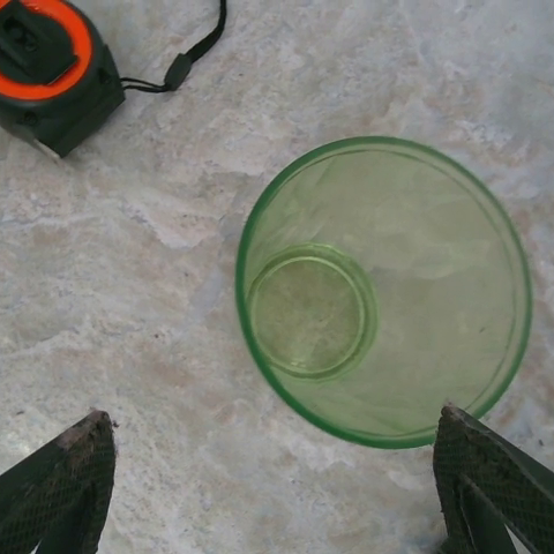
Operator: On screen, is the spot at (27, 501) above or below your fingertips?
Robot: Below.
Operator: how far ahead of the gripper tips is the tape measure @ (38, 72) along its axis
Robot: Around 11.6cm.
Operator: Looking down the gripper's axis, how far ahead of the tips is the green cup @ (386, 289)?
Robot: Around 12.0cm.
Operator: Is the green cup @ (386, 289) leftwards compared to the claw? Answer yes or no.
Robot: No.
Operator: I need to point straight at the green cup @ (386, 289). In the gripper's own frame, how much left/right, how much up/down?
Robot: Right: 5.3cm, then down: 3.0cm.
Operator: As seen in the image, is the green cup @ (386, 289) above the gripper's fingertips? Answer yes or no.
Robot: Yes.
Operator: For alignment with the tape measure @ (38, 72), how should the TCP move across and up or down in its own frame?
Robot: Left: 8.9cm, then up: 6.5cm.
